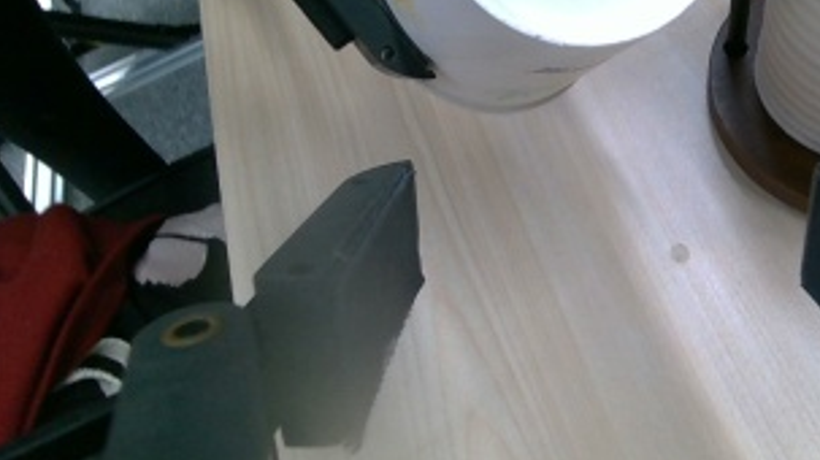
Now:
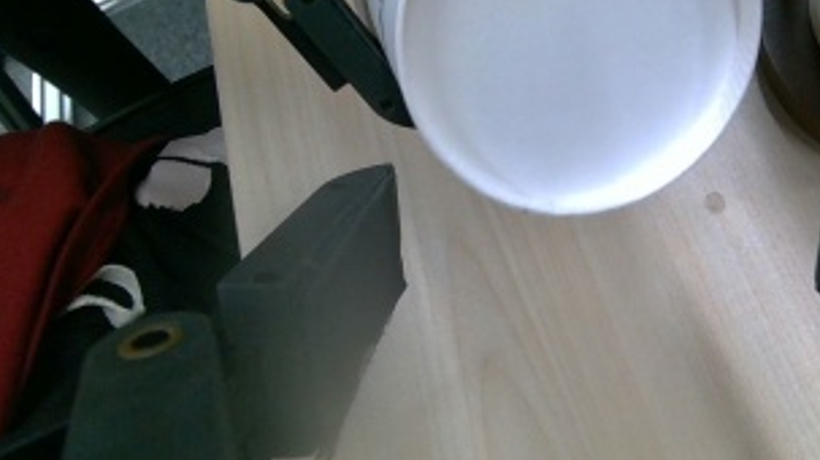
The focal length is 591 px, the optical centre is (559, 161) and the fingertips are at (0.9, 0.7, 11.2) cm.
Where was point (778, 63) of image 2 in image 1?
[728, 123]
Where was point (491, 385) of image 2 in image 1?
[475, 437]
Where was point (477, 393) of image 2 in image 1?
[462, 446]
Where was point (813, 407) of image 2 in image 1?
[778, 442]
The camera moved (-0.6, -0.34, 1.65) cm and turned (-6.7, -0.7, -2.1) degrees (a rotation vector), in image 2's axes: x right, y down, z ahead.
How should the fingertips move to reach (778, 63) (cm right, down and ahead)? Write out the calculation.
In image 1: (728, 123)
Lens distortion: small
Without the rotation = (728, 123) rotated by (6.7, 0.7, 2.1) degrees = (741, 59)
Disparity in x = 741 - 778 = -37 px
Pixels from centre = 741 - 559 = 182 px
Depth = (focal length × move right - pixels from centre × move ahead) / disparity = (591 × (-0.6) - 182 × 1.65) / (-37) = (-354.6 - 300.3) / (-37) = -654.9 / (-37) = 17.7 cm
Right of the camera = (x - centre x) × depth / focal length = (778 - 559) × 17.7 / 591 = 6.6 cm
Down from the camera = (y - centre y) × depth / focal length = (63 - 161) × 17.7 / 591 = -2.9 cm
Offset = (right, down, depth) - fingertips = (6.6, -2.9, 17.7) - (0.9, 0.7, 11.2) = (5.7, -3.6, 6.5) cm
If I closed now, would that point be between the fingertips? no
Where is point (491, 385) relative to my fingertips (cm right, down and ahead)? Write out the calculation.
In image 1: (475, 437)
Lens distortion: small
Without the rotation = (475, 437) rotated by (6.7, 0.7, 2.1) degrees = (478, 354)
Disparity in y = 354 - 385 = -31 px
Pixels from centre = 354 - 161 = 193 px
Depth = (focal length × move down - pixels from centre × move ahead) / disparity = (591 × (-0.34) - 193 × 1.65) / (-31) = (-200.94 - 318.45) / (-31) = -519.39 / (-31) = 16.8 cm
Right of the camera = (x - centre x) × depth / focal length = (491 - 559) × 16.8 / 591 = -1.9 cm
Down from the camera = (y - centre y) × depth / focal length = (385 - 161) × 16.8 / 591 = 6.4 cm
Offset = (right, down, depth) - fingertips = (-1.9, 6.4, 16.8) - (0.9, 0.7, 11.2) = (-2.8, 5.7, 5.6) cm
If I closed now, would that point be between the fingertips? no
